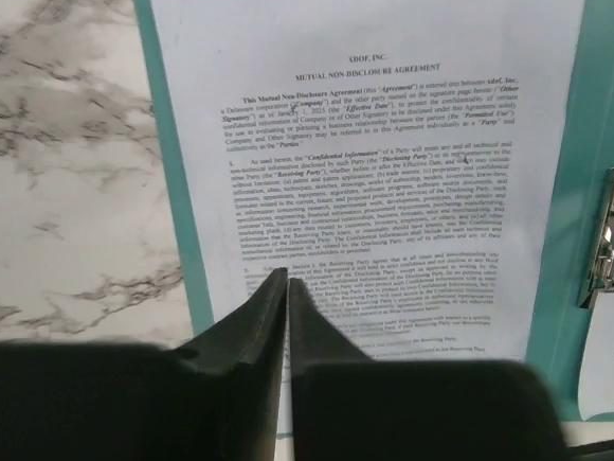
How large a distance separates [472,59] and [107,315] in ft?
0.899

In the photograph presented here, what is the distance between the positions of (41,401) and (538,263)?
11.48 inches

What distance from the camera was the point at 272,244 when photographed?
10.24 inches

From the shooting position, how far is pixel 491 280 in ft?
0.888

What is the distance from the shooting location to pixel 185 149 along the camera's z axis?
0.237 meters

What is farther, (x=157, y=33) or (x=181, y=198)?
(x=181, y=198)

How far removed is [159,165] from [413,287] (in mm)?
177

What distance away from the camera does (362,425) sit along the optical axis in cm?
3.0

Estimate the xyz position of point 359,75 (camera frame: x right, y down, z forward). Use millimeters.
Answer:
(28, -84, 225)

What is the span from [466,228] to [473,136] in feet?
0.187

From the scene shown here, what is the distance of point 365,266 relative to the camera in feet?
0.878

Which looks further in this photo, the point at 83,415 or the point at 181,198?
the point at 181,198

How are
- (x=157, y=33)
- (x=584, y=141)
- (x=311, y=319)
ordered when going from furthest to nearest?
(x=584, y=141) > (x=157, y=33) > (x=311, y=319)

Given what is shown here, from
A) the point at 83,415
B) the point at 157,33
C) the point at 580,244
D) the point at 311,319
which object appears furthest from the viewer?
the point at 580,244

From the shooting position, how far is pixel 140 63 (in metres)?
0.220

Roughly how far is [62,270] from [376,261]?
202mm

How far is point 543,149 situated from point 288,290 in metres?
0.195

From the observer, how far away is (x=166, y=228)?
254 millimetres

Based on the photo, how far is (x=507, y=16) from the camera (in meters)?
0.216

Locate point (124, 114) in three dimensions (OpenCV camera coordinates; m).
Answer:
(-0.102, -0.064, 0.229)

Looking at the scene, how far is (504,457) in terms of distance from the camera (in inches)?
1.13

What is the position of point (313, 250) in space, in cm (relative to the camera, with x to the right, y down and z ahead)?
(0.4, 1.3, 26.3)

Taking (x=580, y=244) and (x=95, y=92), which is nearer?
(x=95, y=92)
